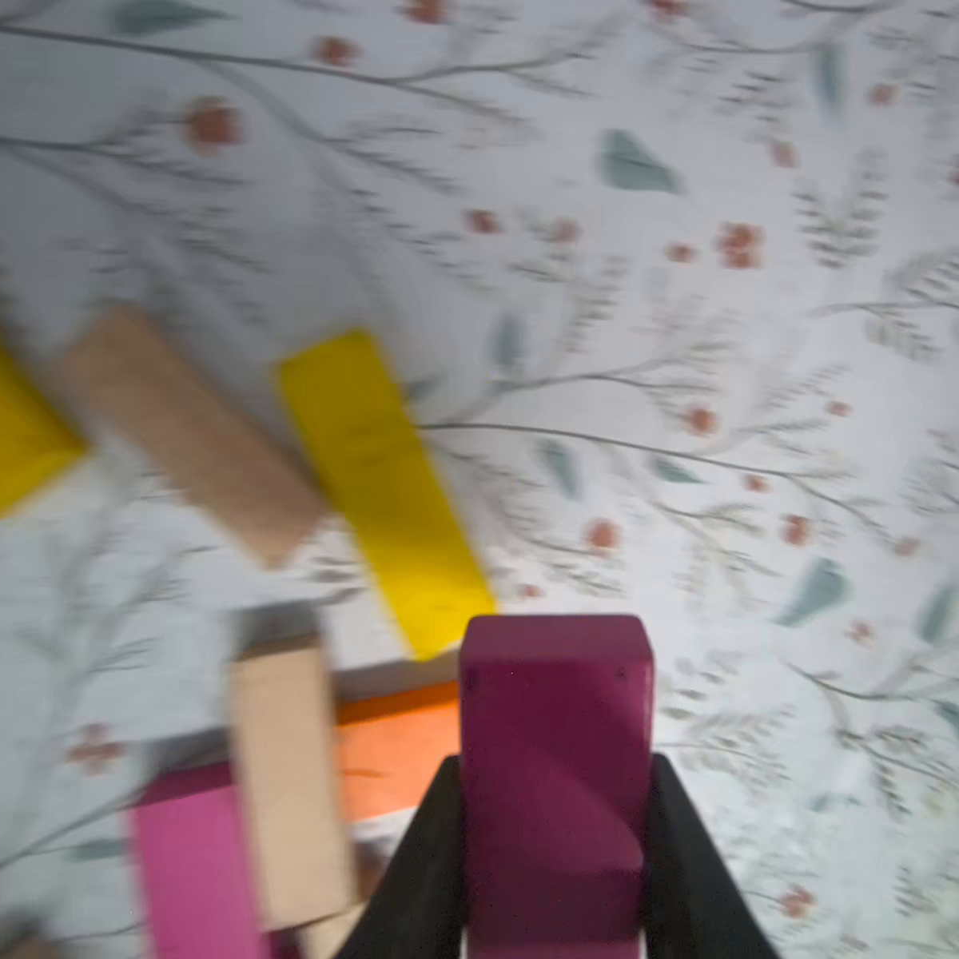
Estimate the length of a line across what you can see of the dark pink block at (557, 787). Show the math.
True span ≈ 2.7 cm
Endpoints: (462, 787), (649, 787)
Span in pixels = 649 - 462 = 187 px
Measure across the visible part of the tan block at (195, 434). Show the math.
True span ≈ 2.3 cm
Endpoints: (162, 468), (226, 403)
Span in pixels = √((226 - 162)² + (468 - 403)²) = 91 px
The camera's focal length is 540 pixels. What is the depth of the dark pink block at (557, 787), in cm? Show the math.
Distance from the camera = focal length × true span / span in pixels = 540 × 2.7 / 187 = 7.8 cm
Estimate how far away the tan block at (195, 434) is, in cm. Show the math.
Distance from the camera = focal length × true span / span in pixels = 540 × 2.3 / 91 = 13.6 cm
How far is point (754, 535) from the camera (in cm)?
19.8
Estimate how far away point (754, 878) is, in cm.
20.4
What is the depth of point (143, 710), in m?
0.15
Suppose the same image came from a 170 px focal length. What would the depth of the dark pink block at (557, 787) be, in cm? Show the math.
Distance from the camera = focal length × true span / span in pixels = 170 × 2.7 / 187 = 2.5 cm
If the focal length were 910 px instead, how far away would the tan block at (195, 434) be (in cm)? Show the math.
Distance from the camera = focal length × true span / span in pixels = 910 × 2.3 / 91 = 23.0 cm
